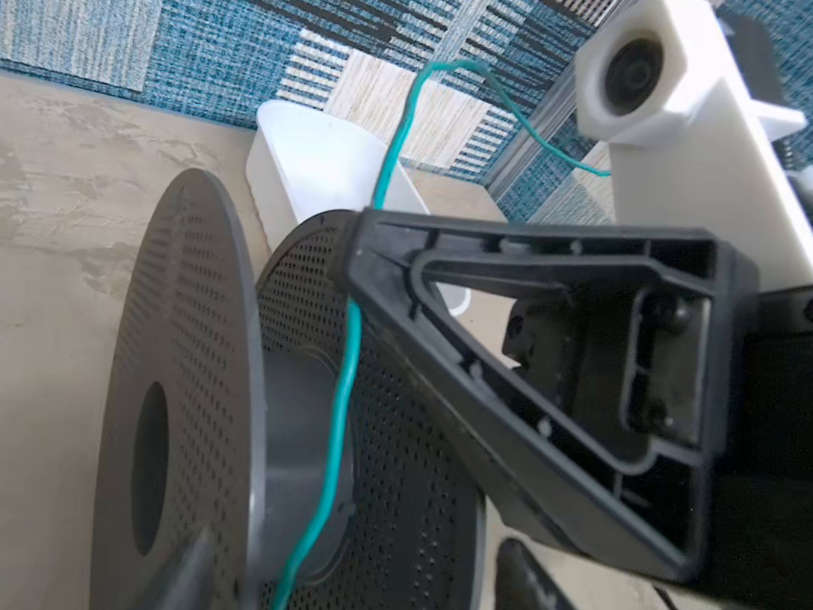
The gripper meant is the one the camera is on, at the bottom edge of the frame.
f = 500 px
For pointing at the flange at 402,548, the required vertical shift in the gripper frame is down.
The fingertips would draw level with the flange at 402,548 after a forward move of 3.7 cm.
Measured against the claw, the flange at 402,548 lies right.
